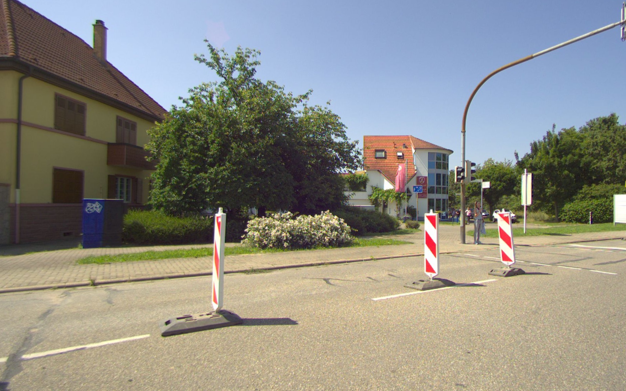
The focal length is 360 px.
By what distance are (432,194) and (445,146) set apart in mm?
5653

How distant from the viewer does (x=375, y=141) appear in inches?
1771

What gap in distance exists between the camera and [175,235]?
13381 mm

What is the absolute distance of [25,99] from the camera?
14.8 m

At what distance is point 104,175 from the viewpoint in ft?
62.9

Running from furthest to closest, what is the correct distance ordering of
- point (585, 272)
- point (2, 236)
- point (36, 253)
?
point (2, 236) → point (36, 253) → point (585, 272)

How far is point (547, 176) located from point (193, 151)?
3650 centimetres

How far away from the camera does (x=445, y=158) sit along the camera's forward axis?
42686 mm

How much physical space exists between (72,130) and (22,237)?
509 cm

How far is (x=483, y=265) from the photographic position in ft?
26.7

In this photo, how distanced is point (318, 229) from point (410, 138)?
34.6 m

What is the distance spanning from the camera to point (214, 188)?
14.0 meters

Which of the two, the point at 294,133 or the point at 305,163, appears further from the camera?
the point at 294,133

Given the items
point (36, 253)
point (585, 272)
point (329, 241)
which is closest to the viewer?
point (585, 272)

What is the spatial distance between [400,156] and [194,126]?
31.2m

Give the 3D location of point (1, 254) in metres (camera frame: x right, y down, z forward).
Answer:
(-7.95, 1.46, 9.53)

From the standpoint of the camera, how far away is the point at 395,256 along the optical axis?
989 cm

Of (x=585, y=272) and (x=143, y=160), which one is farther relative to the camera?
(x=143, y=160)

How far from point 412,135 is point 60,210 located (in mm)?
37437

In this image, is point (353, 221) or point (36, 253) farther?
point (353, 221)

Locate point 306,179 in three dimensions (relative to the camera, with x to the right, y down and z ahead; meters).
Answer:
(-0.29, -0.75, 17.27)

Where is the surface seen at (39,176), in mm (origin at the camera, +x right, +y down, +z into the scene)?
(-11349, -744, 15444)

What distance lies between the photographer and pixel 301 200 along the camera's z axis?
1714 centimetres
